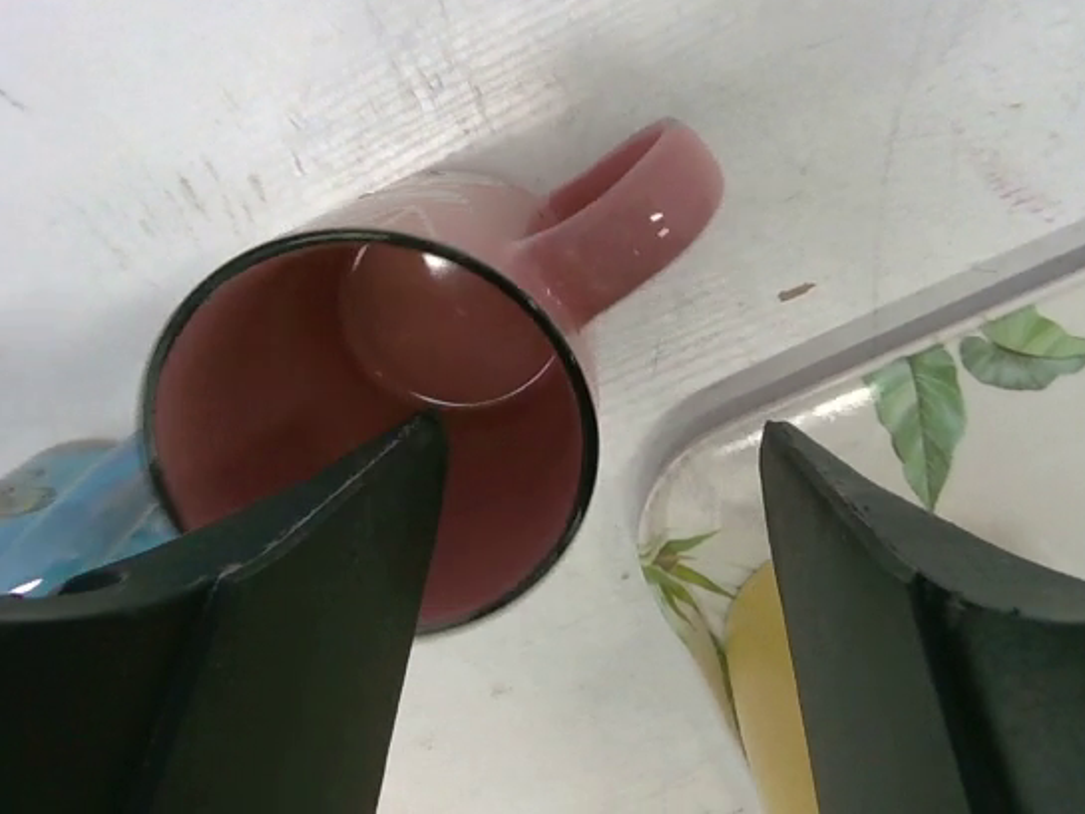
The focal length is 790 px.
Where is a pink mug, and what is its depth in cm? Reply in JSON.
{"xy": [444, 291], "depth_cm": 25.1}
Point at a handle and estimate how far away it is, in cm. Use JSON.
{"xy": [622, 221], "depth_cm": 14.8}
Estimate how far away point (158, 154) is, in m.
0.243
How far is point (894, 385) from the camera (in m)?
0.271
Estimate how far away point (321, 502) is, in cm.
9.9
